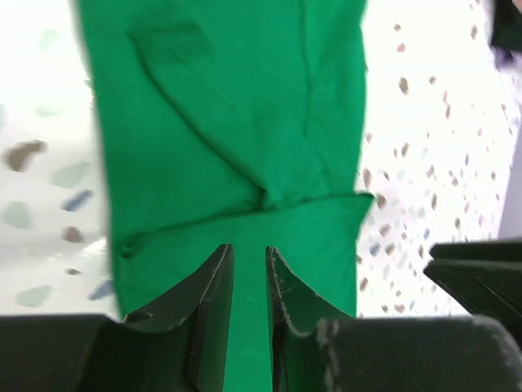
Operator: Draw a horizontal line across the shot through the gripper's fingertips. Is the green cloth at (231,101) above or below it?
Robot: above
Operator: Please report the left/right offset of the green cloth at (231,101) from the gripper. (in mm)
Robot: left 15 millimeters
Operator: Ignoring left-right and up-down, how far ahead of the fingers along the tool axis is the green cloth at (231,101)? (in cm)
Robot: roughly 11.5 centimeters
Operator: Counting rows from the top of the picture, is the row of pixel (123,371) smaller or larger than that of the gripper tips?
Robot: larger
